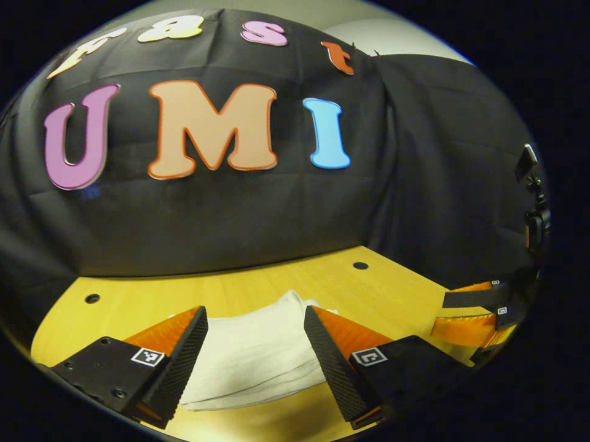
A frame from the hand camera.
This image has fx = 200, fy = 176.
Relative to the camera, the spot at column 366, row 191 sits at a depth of 28.1in.
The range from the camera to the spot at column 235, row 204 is 19.8in.
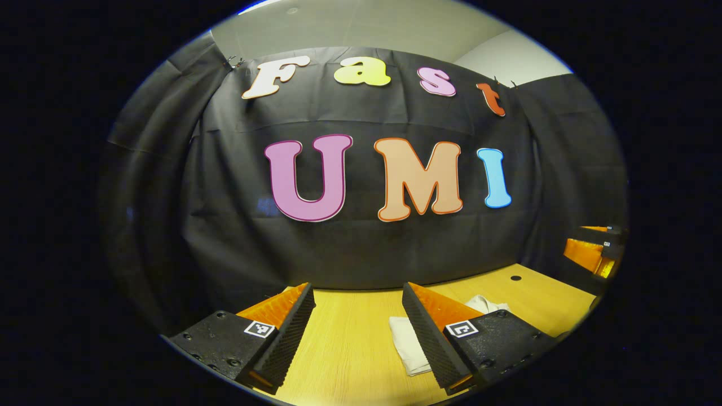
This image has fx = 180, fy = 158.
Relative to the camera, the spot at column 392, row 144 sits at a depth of 22.1in.
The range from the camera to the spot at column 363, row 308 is 19.9in.
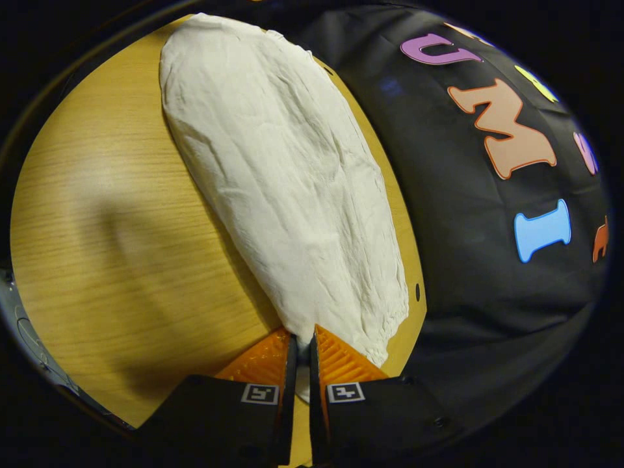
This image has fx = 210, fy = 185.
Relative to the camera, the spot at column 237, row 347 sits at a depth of 4.1in.
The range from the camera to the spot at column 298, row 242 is 6.2in.
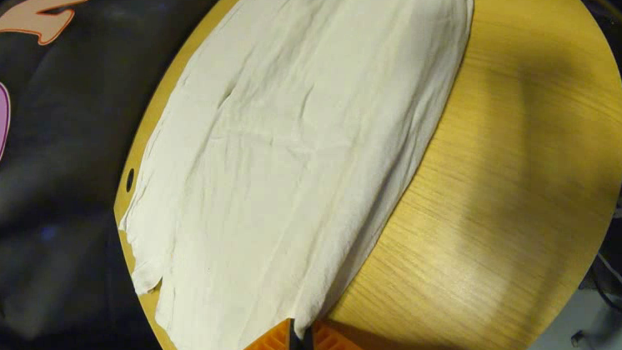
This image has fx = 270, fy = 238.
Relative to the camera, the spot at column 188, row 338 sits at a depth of 7.7in.
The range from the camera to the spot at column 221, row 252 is 7.4in.
